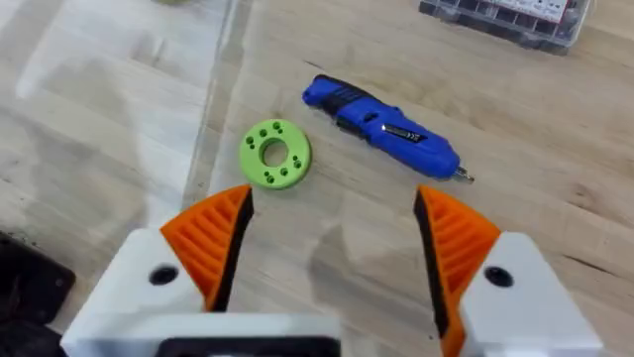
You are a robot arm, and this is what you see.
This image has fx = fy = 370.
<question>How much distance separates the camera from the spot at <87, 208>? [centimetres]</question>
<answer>47.8 centimetres</answer>
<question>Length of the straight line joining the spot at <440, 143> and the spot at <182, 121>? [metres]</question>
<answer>0.328 metres</answer>
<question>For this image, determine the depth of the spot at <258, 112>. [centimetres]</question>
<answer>47.6 centimetres</answer>
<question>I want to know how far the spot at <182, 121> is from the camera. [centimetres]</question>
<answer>48.6 centimetres</answer>
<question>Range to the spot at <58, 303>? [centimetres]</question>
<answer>44.9 centimetres</answer>
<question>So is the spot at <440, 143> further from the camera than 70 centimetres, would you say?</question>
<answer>Nope</answer>
